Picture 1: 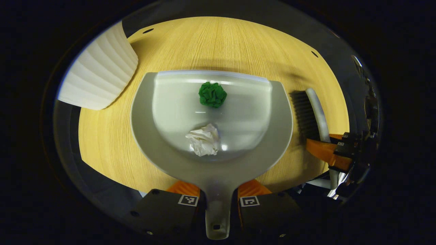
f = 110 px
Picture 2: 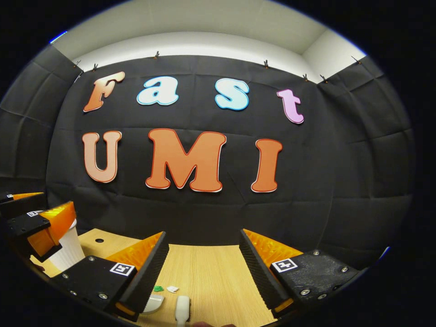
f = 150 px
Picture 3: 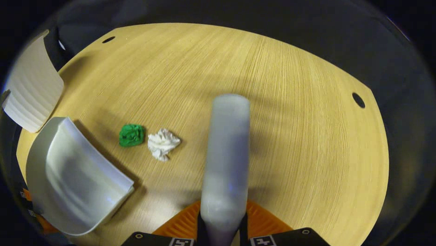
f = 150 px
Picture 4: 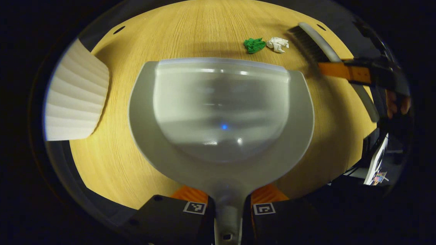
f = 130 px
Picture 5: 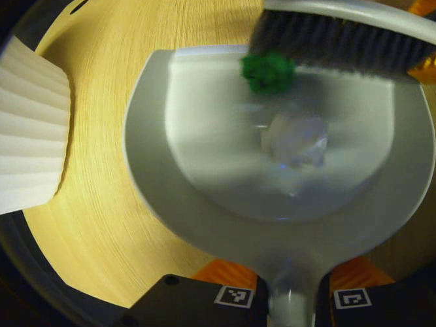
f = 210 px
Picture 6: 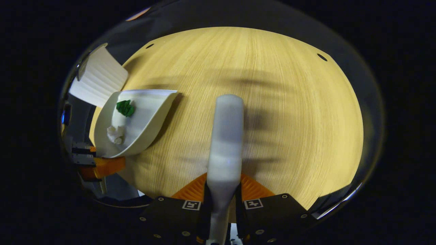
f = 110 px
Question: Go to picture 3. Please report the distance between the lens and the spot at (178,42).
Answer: 29.2 cm.

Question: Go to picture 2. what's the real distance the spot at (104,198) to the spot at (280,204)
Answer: 72.5 cm.

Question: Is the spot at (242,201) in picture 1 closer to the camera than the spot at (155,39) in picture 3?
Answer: Yes.

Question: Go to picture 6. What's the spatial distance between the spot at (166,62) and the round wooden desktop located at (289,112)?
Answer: 32.6 cm.

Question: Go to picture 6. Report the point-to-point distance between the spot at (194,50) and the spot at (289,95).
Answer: 27.3 cm.

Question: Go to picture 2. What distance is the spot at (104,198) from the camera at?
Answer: 43.5 cm.

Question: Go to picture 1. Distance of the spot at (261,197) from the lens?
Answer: 6.2 cm.

